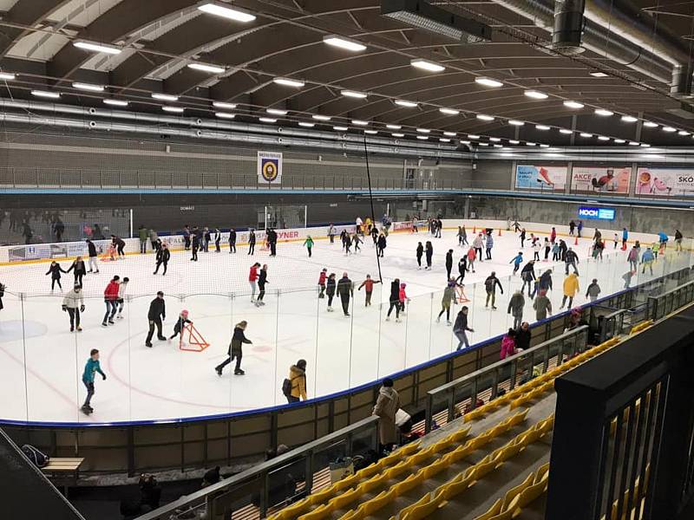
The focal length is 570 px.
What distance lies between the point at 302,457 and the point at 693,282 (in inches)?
397

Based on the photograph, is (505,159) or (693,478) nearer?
(693,478)

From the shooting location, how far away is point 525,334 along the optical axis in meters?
11.2

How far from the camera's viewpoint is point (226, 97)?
2197 centimetres

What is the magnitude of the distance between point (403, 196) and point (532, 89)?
21.4 metres

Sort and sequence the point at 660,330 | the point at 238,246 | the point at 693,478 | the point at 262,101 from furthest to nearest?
the point at 238,246, the point at 262,101, the point at 693,478, the point at 660,330

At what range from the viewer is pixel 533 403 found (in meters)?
6.99

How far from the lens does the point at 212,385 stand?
1037 cm

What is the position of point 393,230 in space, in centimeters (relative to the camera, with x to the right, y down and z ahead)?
(315, -203, 3872)

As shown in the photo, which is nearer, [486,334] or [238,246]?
[486,334]

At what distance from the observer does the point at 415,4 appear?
738cm

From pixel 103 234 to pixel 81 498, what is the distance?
19.4 metres

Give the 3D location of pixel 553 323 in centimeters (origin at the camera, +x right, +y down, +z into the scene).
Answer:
(564, 174, 1556)

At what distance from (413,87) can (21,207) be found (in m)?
16.5

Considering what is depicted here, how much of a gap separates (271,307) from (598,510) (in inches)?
410

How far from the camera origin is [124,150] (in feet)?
91.8

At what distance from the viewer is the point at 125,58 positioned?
61.3 ft

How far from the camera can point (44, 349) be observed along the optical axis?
11461 mm

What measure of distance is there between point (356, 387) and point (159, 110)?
20.8 metres

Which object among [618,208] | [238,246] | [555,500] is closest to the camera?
[555,500]

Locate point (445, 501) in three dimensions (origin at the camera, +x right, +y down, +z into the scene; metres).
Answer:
(0.71, 1.74, 4.11)

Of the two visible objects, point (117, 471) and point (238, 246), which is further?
point (238, 246)

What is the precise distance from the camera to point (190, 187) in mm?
29688
